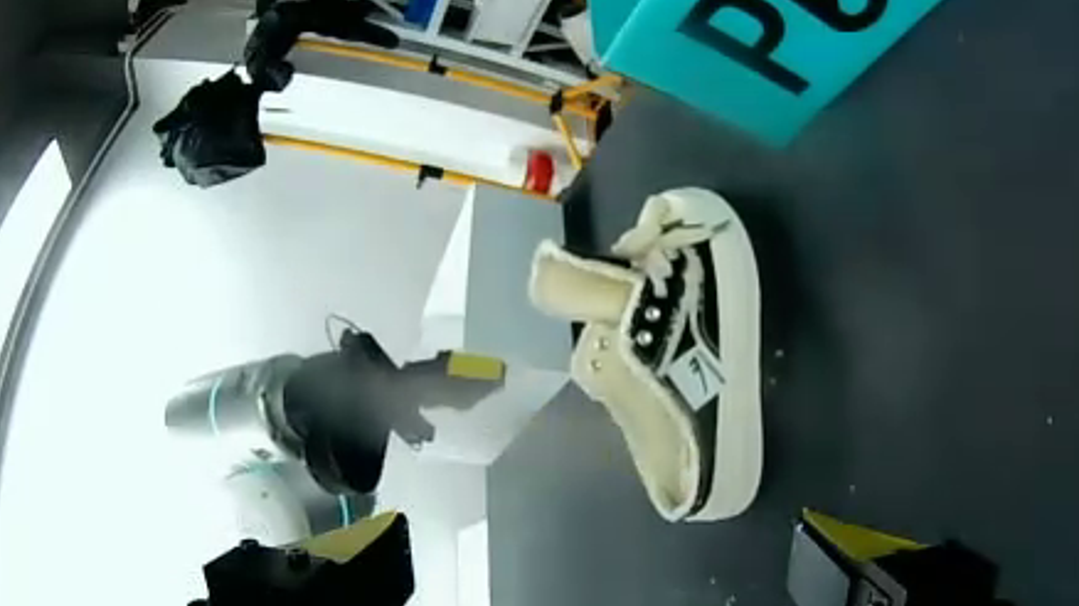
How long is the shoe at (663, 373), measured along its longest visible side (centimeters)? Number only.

21.2

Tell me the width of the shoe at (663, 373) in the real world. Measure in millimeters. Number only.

129

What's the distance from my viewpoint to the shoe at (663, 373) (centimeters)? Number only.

33.2

